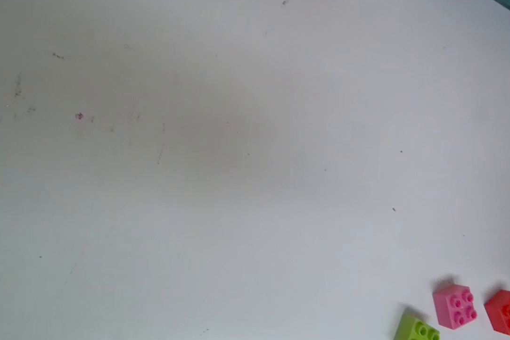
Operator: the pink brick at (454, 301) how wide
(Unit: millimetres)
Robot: A grasp on the pink brick at (454, 301) requires a jaw opening of about 36 millimetres.
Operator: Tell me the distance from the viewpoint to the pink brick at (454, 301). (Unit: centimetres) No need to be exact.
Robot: In this image, the depth of the pink brick at (454, 301) is roughly 30 centimetres.
